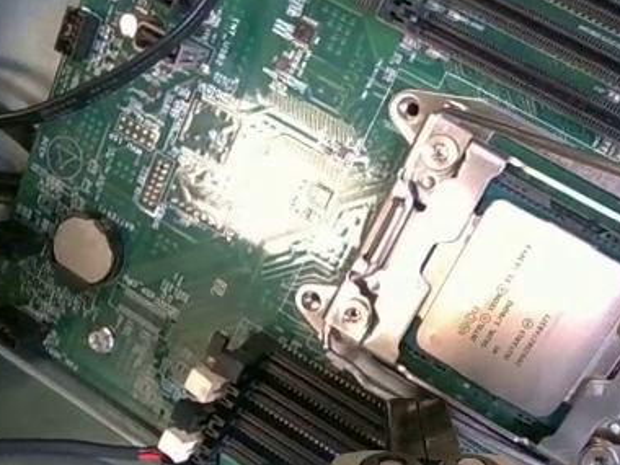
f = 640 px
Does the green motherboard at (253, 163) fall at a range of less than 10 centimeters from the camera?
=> no
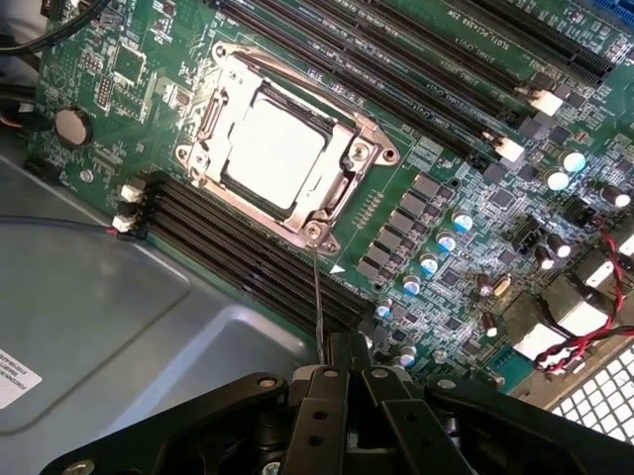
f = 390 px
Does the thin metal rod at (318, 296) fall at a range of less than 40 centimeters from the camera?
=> yes
